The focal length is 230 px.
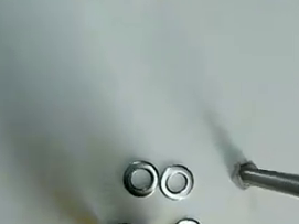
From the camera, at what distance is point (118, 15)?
0.13 metres

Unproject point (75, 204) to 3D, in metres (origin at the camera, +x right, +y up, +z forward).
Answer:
(-0.039, -0.050, 0.115)

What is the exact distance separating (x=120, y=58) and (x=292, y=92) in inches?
4.81

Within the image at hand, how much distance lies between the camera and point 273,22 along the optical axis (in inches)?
6.01

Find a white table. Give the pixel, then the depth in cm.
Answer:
[22, 90], 12.0 cm

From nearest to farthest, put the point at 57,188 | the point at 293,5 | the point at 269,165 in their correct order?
the point at 57,188 → the point at 269,165 → the point at 293,5

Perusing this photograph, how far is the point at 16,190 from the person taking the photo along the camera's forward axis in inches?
4.37

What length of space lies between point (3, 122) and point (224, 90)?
0.432 feet

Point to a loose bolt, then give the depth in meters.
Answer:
[279, 182], 0.093 meters

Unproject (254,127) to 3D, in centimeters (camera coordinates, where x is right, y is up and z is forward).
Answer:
(6.6, -0.8, 13.7)

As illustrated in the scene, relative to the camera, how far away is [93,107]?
124mm

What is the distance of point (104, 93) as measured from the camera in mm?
126

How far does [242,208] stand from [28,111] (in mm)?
141

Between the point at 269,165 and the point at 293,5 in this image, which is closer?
the point at 269,165

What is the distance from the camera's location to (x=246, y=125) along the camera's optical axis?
0.447 feet

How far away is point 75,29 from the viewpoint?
0.424 ft

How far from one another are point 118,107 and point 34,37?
68 mm

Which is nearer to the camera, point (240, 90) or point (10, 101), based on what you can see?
point (10, 101)

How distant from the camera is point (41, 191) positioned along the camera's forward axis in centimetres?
11.3
